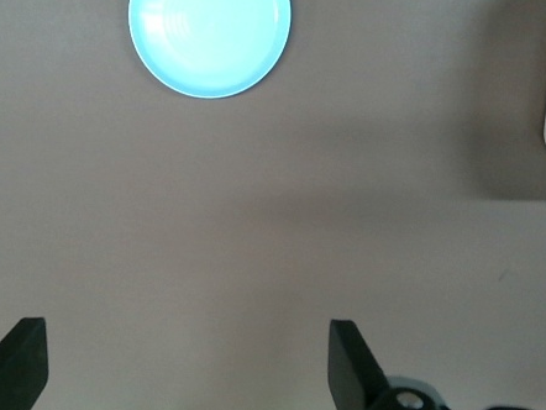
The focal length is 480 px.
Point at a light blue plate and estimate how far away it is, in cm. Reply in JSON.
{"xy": [209, 5], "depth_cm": 55.8}
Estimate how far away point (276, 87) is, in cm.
58.0
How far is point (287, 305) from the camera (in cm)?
63.7
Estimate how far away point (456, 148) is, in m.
0.590
